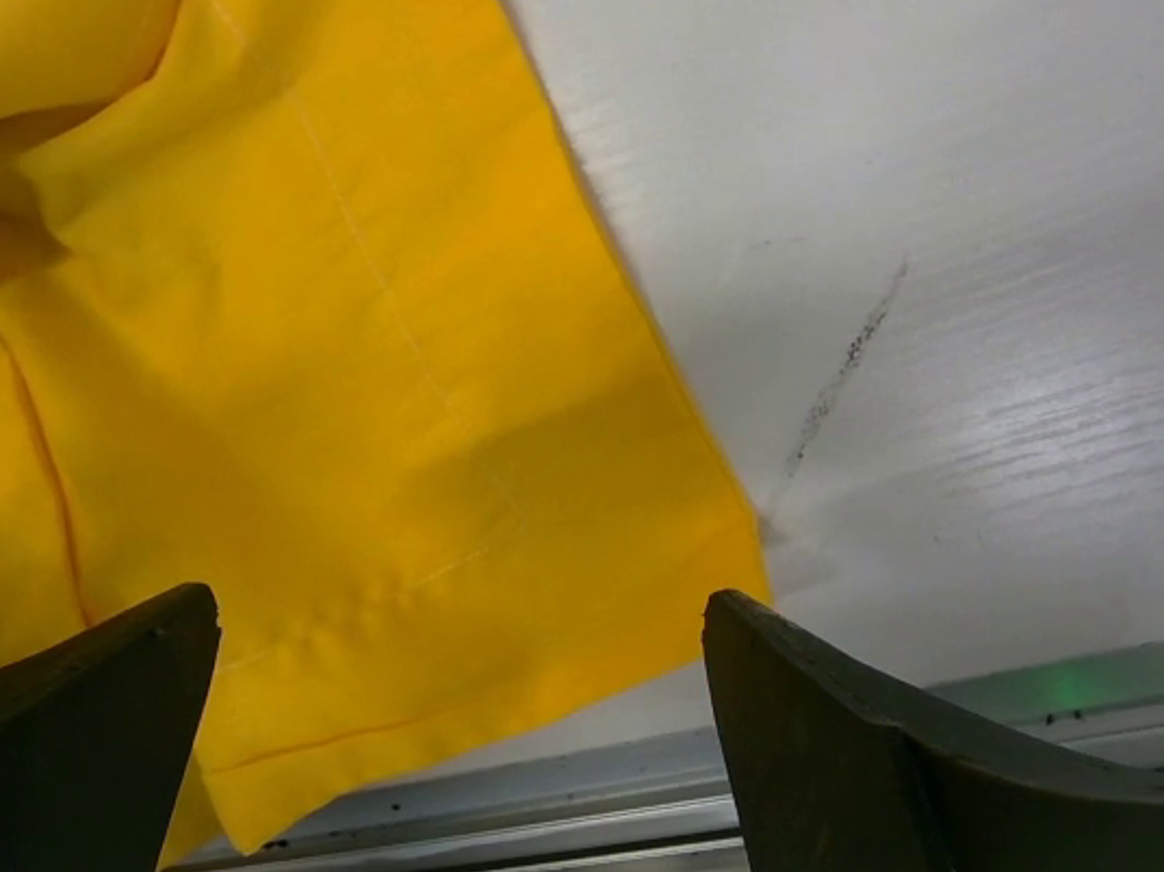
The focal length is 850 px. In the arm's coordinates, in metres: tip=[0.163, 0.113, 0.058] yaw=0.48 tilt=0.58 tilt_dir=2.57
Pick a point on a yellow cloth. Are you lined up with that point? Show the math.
Yellow cloth: pixel (261, 311)
Spot straight below the gripper: (526, 516)
Gap right in the image: about -0.061 m
Gap up in the image: about 0.042 m
Image right, in the arm's axes = (cos(yaw), sin(yaw)) = (cos(0.48), sin(0.48)) = (0.887, 0.462)
Image up, in the arm's axes = (-sin(yaw), cos(yaw)) = (-0.462, 0.887)
Move = gap right * image right + gap up * image up = -0.061 * (0.887, 0.462) + 0.042 * (-0.462, 0.887) = (-0.074, 0.009) m
Target = tip + move = (0.163, 0.113) + (-0.074, 0.009) = (0.089, 0.122) m
Distance to move = sqrt((-0.074)^2 + 0.009^2) = 0.075 m
Lined up (within 0.02 m)? 0.075 >= 0.02, so no
